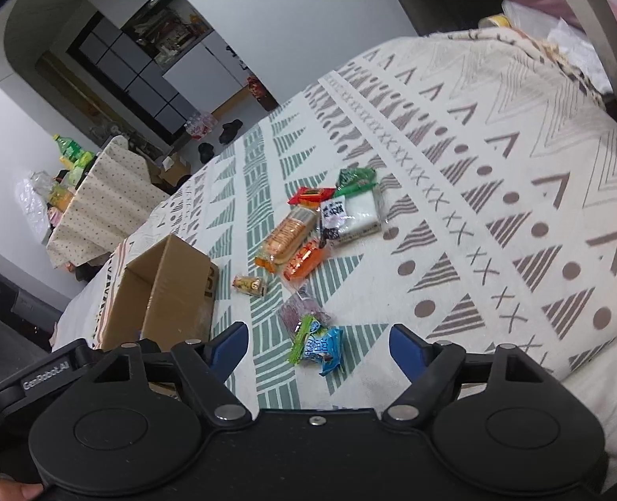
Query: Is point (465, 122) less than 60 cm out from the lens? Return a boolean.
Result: true
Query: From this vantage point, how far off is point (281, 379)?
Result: I'd say 27.5 cm.
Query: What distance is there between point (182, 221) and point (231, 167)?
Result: That's roughly 17.6 cm.
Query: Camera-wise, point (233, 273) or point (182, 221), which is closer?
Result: Closer: point (233, 273)
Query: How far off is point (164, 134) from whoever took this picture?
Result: 310.4 cm from the camera.
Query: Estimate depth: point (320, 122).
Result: I'd say 50.2 cm.
